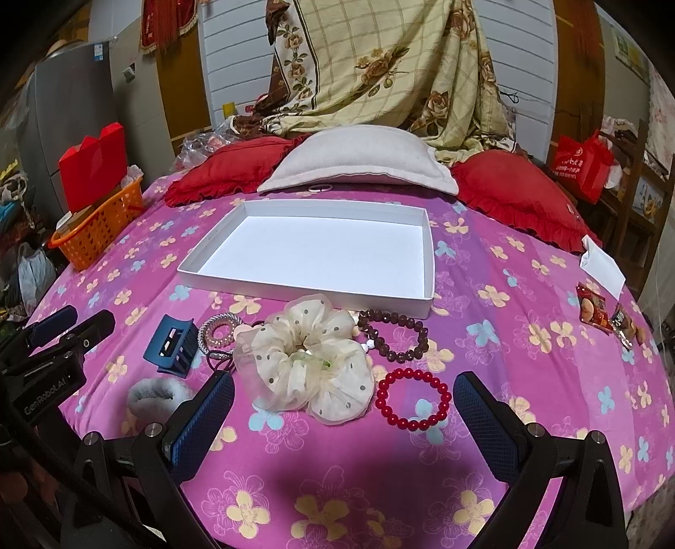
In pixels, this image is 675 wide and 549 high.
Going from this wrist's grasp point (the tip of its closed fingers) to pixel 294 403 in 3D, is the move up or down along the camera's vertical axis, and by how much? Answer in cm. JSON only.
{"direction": "down", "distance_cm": 4.8}

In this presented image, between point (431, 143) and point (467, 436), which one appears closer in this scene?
point (467, 436)

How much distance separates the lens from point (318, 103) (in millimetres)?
843

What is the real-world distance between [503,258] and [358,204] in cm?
25.2

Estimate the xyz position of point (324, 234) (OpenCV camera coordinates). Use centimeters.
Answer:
(-2.4, -10.3, 40.2)

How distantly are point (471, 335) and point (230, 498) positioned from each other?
0.285 meters

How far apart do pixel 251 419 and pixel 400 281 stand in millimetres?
233

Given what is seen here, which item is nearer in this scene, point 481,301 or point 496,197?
point 481,301

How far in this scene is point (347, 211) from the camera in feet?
1.389

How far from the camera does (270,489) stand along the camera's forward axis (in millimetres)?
163

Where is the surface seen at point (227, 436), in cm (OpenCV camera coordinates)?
(-10.1, 12.2, 19.5)

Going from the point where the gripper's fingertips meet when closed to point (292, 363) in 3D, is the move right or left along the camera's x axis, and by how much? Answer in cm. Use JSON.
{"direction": "left", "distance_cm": 4.0}

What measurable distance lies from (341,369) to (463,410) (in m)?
0.122

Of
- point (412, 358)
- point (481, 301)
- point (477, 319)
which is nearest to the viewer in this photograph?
point (412, 358)

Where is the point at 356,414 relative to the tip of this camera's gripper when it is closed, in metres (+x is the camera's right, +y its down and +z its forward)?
(0.012, 0.056, 0.067)

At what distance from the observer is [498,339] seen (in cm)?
23.6

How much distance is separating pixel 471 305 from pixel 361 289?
13.4 centimetres

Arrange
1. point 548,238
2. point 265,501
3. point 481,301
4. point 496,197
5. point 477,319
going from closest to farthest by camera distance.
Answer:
point 265,501, point 477,319, point 481,301, point 548,238, point 496,197

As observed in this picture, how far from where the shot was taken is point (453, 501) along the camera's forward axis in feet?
0.475

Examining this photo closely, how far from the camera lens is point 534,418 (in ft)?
0.590

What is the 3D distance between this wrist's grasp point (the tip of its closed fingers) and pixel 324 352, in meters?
0.093

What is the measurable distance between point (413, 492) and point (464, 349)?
5.97 inches

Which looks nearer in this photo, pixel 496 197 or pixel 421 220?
pixel 421 220

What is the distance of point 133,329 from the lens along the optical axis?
27.5cm

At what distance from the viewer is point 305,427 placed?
202 mm

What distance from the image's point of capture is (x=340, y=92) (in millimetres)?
793

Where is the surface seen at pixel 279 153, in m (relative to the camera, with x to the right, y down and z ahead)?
(-0.147, -0.358, 0.553)
